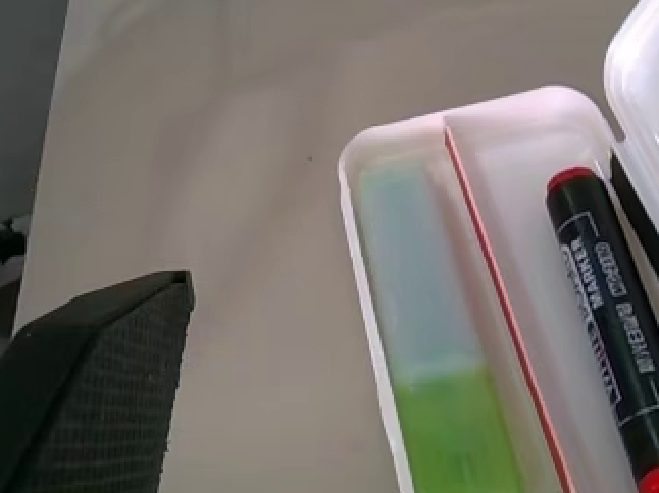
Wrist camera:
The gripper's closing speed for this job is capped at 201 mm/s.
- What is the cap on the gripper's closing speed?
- The closing speed is capped at 201 mm/s.
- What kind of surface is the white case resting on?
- A plain, light greyish-beige tabletop.
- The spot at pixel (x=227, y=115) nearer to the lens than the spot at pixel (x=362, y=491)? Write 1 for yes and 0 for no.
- 0
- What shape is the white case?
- It is a long rectangle with rounded corners.
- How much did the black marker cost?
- Can't tell from the photo.
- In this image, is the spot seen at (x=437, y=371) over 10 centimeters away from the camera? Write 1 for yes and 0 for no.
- 1
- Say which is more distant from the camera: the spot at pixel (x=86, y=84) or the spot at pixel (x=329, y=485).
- The spot at pixel (x=86, y=84).
